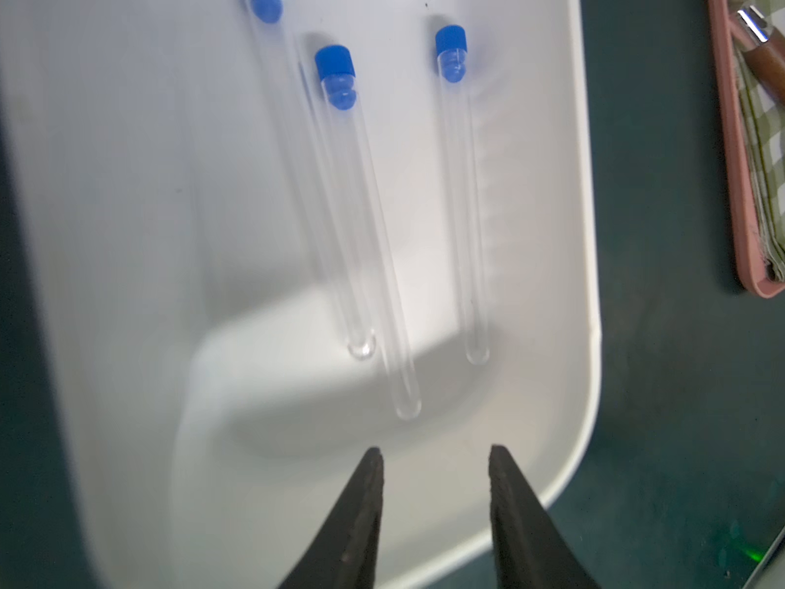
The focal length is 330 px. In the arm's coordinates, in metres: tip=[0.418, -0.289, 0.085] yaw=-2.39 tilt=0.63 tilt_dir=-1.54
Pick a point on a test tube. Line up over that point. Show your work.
Test tube: at (354, 195)
Going straight down, the gripper lands at: (371, 394)
Error right in the picture: about -0.008 m
Error up in the picture: about 0.090 m
Picture right, in the arm's axes = (cos(yaw), sin(yaw)) = (cos(-2.39), sin(-2.39)) = (-0.731, -0.683)
Picture up, in the arm's axes = (-sin(yaw), cos(yaw)) = (0.683, -0.731)
Move = error right * picture right + error up * picture up = -0.008 * (-0.731, -0.683) + 0.090 * (0.683, -0.731) = (0.067, -0.060) m
Goal = tip + move = (0.418, -0.289) + (0.067, -0.060) = (0.485, -0.349) m
Distance to move = sqrt(0.067^2 + (-0.060)^2) = 0.090 m
Lined up before the move (within 0.02 m)? 0.090 >= 0.02, so no
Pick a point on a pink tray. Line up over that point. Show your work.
Pink tray: at (760, 285)
Going straight down, the gripper lands at: (371, 394)
Error right in the picture: about 0.354 m
Error up in the picture: about 0.046 m
Picture right, in the arm's axes = (cos(yaw), sin(yaw)) = (cos(-2.39), sin(-2.39)) = (-0.731, -0.683)
Picture up, in the arm's axes = (-sin(yaw), cos(yaw)) = (0.683, -0.731)
Move = error right * picture right + error up * picture up = 0.354 * (-0.731, -0.683) + 0.046 * (0.683, -0.731) = (-0.227, -0.275) m
Goal = tip + move = (0.418, -0.289) + (-0.227, -0.275) = (0.191, -0.564) m
Distance to move = sqrt((-0.227)^2 + (-0.275)^2) = 0.357 m
Lined up before the move (within 0.02 m)? 0.357 >= 0.02, so no
